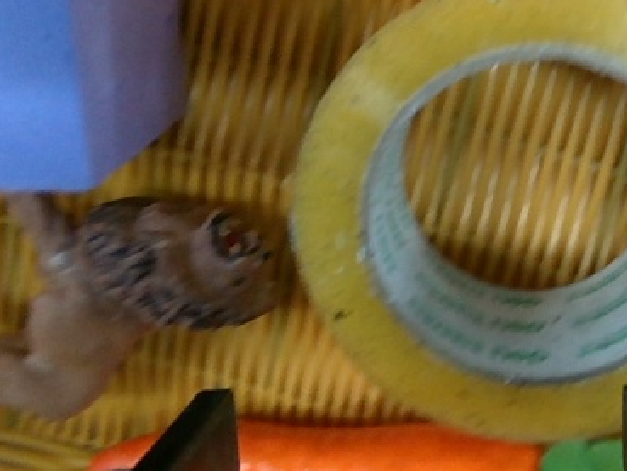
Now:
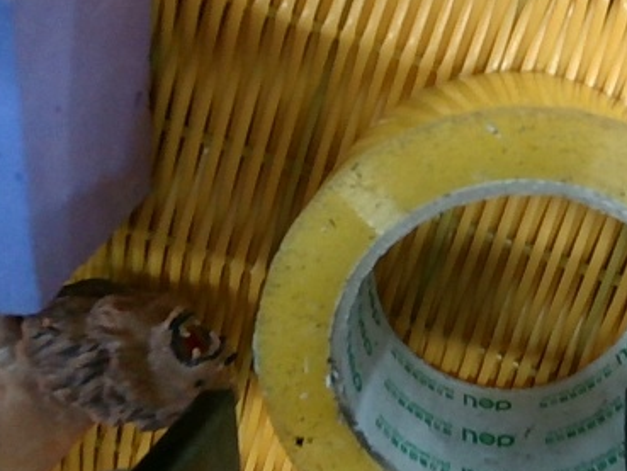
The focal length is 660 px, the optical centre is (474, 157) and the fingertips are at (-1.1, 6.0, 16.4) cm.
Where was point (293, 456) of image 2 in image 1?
[333, 333]
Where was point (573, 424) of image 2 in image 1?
[599, 308]
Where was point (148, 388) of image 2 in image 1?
[194, 283]
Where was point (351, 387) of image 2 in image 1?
[383, 264]
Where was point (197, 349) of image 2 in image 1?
[237, 245]
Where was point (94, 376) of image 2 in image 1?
[144, 276]
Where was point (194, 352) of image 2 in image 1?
[234, 249]
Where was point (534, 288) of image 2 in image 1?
[550, 190]
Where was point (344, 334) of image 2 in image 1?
[373, 211]
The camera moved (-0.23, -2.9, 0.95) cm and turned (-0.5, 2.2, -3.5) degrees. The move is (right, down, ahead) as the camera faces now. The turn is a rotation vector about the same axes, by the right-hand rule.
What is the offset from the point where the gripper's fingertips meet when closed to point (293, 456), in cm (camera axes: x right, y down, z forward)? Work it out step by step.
Same point in image 1: (333, 333)
Lens distortion: small
Corrected for the turn = (333, 333) rotated by (0.5, -2.2, 3.5) degrees = (296, 319)
Parallax in y = 319 - 456 = -137 px
Pixels from centre = 319 - 157 = 162 px
Depth = (focal length · move down - pixels from centre · move ahead) / parallax = (660 · (-2.9) - 162 · 0.95) / (-137) = (-1914 - 153.9) / (-137) = -2067.9 / (-137) = 15.1 cm
Right of the camera = (x - centre x) · depth / focal length = (293 - 474) · 15.1 / 660 = -4.1 cm
Down from the camera = (y - centre y) · depth / focal length = (456 - 157) · 15.1 / 660 = 6.8 cm
Offset = (right, down, depth) - fingertips = (-4.1, 6.8, 15.1) - (-1.1, 6.0, 16.4) = (-3.0, 0.8, -1.3) cm
Between the fingers? maybe
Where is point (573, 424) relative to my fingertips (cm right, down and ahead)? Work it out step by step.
Same point in image 1: (599, 308)
Lens distortion: small
Corrected for the turn = (599, 308) rotated by (0.5, -2.2, 3.5) degrees = (564, 308)
Parallax in y = 308 - 424 = -116 px
Pixels from centre = 308 - 157 = 151 px
Depth = (focal length · move down - pixels from centre · move ahead) / parallax = (660 · (-2.9) - 151 · 0.95) / (-116) = (-1914 - 143.45) / (-116) = -2057.45 / (-116) = 17.7 cm
Right of the camera = (x - centre x) · depth / focal length = (573 - 474) · 17.7 / 660 = 2.7 cm
Down from the camera = (y - centre y) · depth / focal length = (424 - 157) · 17.7 / 660 = 7.2 cm
Offset = (right, down, depth) - fingertips = (2.7, 7.2, 17.7) - (-1.1, 6.0, 16.4) = (3.8, 1.2, 1.3) cm
Between the fingers? maybe
